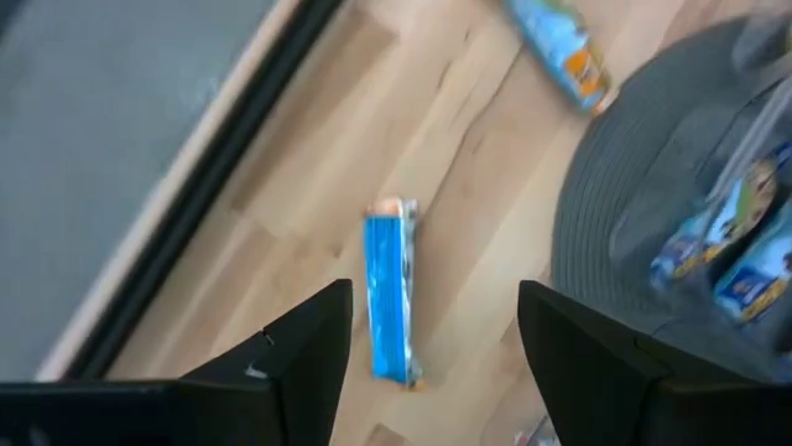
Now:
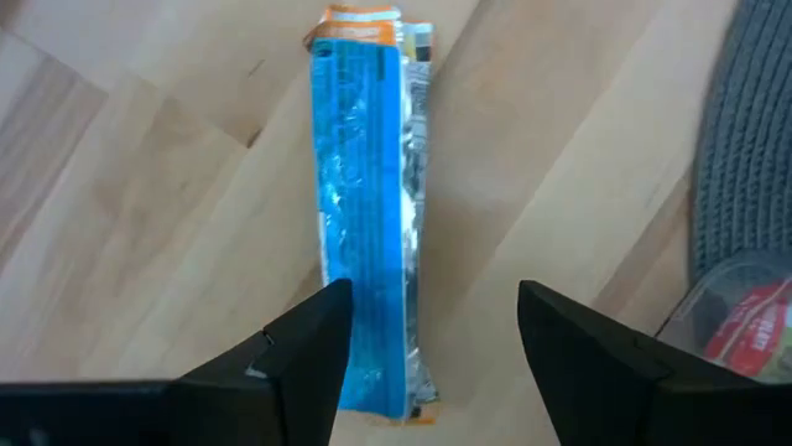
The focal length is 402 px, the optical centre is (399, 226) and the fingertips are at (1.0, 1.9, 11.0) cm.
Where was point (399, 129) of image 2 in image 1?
[400, 251]
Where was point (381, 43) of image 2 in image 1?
[393, 214]
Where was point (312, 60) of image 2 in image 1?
[365, 223]
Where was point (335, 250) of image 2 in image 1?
[374, 306]
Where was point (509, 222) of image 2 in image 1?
[456, 292]
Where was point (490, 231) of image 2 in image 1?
[445, 297]
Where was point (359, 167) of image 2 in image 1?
[384, 269]
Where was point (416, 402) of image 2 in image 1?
[412, 376]
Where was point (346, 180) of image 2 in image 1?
[379, 275]
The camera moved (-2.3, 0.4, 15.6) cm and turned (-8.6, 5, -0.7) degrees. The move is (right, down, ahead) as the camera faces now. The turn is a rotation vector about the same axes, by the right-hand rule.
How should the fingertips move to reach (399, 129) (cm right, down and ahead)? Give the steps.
Match in image 1: (400, 251)
Lens distortion: small
Corrected for the turn = (400, 251) rotated by (8.6, -5, 0.7) degrees = (365, 190)
Shift in y = 190 - 129 = 61 px
Pixels from centre = 190 - 226 = -36 px
Depth = (focal length * move down - pixels from centre * move ahead) / shift = (402 * 0.4 - (-36) * 15.6) / 61 = (160.8 - (-561.6)) / 61 = 722.4 / 61 = 11.8 cm
Right of the camera = (x - centre x) * depth / focal length = (399 - 399) * 11.8 / 402 = 0.0 cm
Down from the camera = (y - centre y) * depth / focal length = (129 - 226) * 11.8 / 402 = -2.8 cm
From the fingertips = (right, down, depth) - fingertips = (0.0, -2.8, 11.8) - (1.0, 1.9, 11.0) = (-1.0, -4.7, 0.8) cm
Is that point where the fingertips would close? no
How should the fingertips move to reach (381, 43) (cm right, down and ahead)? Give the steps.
Match in image 1: (393, 214)
Lens distortion: small
Corrected for the turn = (393, 214) rotated by (8.6, -5, 0.7) degrees = (358, 152)
Shift in y = 152 - 43 = 109 px
Pixels from centre = 152 - 226 = -74 px
Depth = (focal length * move down - pixels from centre * move ahead) / shift = (402 * 0.4 - (-74) * 15.6) / 109 = (160.8 - (-1154.4)) / 109 = 1315.2 / 109 = 12.1 cm
Right of the camera = (x - centre x) * depth / focal length = (381 - 399) * 12.1 / 402 = -0.5 cm
Down from the camera = (y - centre y) * depth / focal length = (43 - 226) * 12.1 / 402 = -5.5 cm
From the fingertips = (right, down, depth) - fingertips = (-0.5, -5.5, 12.1) - (1.0, 1.9, 11.0) = (-1.5, -7.4, 1.1) cm
Is that point where the fingertips would close? no
